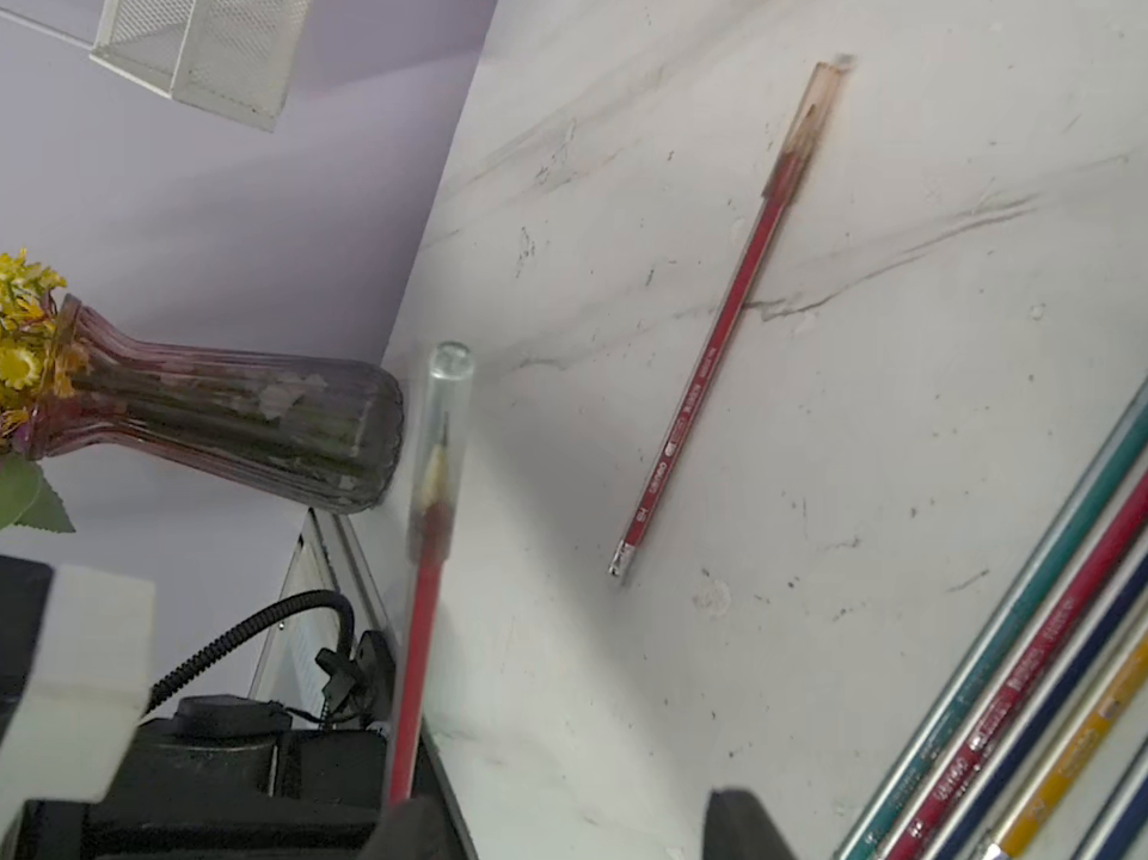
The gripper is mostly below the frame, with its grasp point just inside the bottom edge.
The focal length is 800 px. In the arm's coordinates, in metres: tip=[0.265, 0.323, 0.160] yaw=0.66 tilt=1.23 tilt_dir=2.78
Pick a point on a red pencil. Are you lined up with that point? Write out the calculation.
Red pencil: pixel (828, 75)
Spot straight below the gripper: (1133, 835)
Error right in the image ≈ -0.032 m
Error up in the image ≈ 0.220 m
Image right, in the arm's axes = (cos(yaw), sin(yaw)) = (cos(0.66), sin(0.66)) = (0.790, 0.613)
Image up, in the arm's axes = (-sin(yaw), cos(yaw)) = (-0.613, 0.790)
Move = error right × image right + error up × image up = -0.032 × (0.790, 0.613) + 0.220 × (-0.613, 0.790) = (-0.160, 0.154) m
Target = tip + move = (0.265, 0.323) + (-0.160, 0.154) = (0.105, 0.477) m
Length of the move = √((-0.160)² + 0.154²) = 0.222 m
Lined up (within 0.02 m)? 0.222 ≥ 0.02, so no
